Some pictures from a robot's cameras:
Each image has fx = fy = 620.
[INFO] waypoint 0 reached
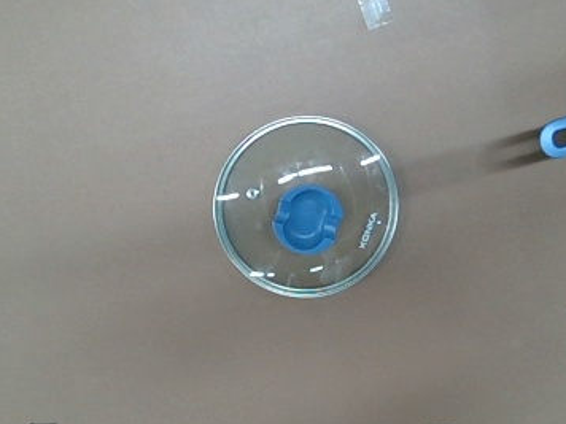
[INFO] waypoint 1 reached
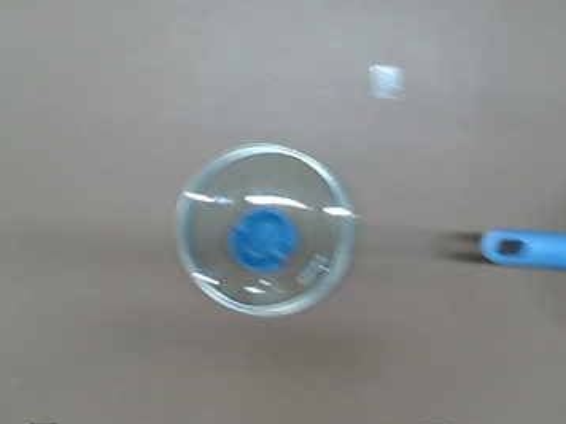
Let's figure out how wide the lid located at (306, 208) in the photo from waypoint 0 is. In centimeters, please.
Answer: Probably around 16.8 cm.
